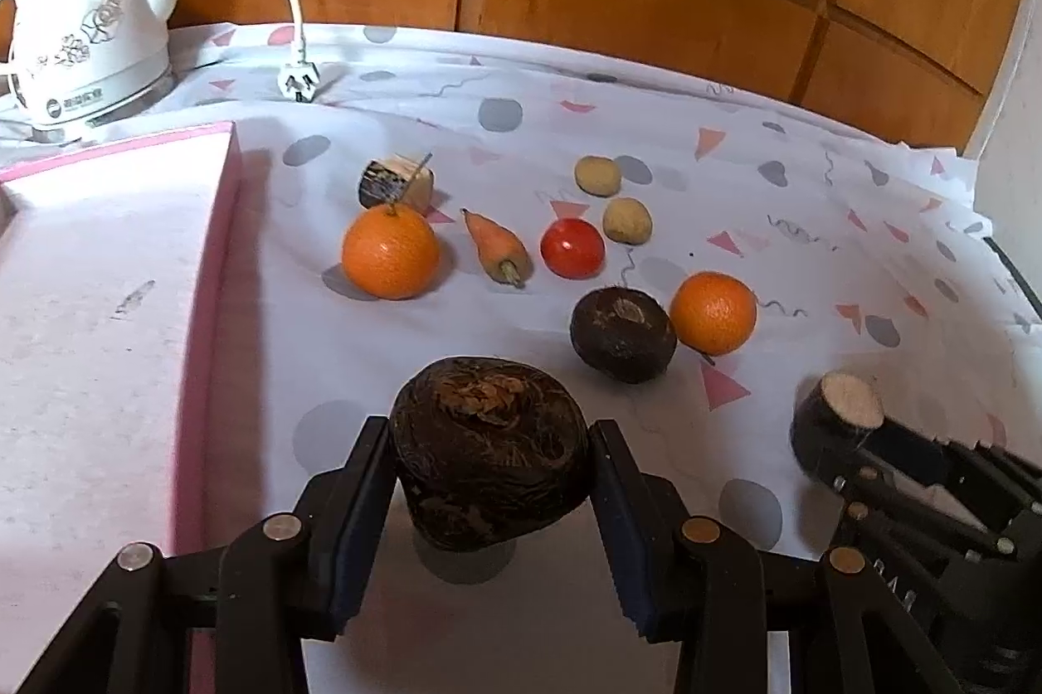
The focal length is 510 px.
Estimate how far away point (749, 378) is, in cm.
21.2
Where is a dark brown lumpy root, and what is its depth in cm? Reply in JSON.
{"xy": [489, 450], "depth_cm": 10.1}
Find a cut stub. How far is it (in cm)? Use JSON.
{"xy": [397, 184], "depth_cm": 23.1}
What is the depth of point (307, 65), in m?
0.349
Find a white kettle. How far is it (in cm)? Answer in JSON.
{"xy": [83, 50], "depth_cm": 26.7}
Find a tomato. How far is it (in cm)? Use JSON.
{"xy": [572, 247], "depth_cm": 23.4}
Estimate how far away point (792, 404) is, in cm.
20.2
